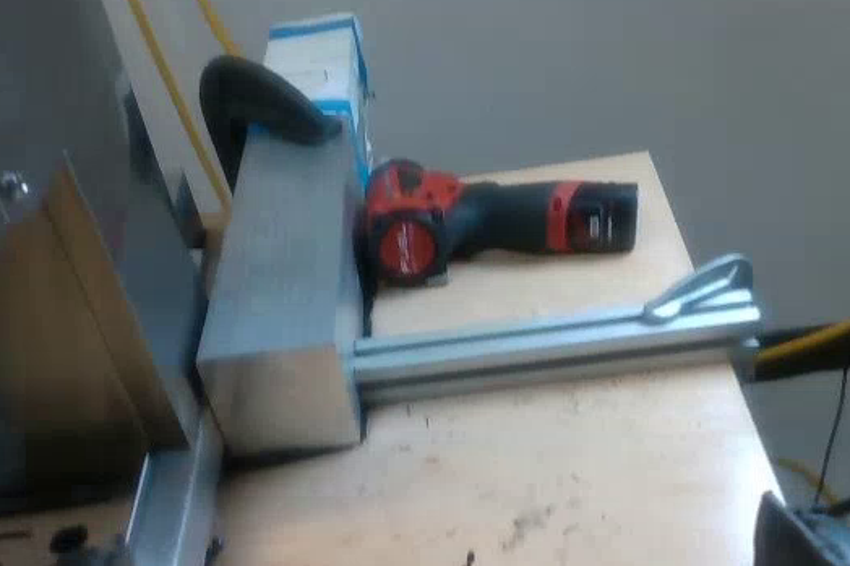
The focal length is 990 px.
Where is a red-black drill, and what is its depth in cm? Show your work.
Location: (427, 216)
Edges: (365, 219), (634, 243)
Span in the image = √((634 - 365)² + (243 - 219)²) = 270 px
True span ≈ 18.6 cm
Distance = focal length × true span / span in the image = 990 × 18.6 / 270 = 68.2 cm
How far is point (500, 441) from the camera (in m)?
0.568
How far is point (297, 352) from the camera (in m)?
0.534
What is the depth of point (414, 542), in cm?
52.0
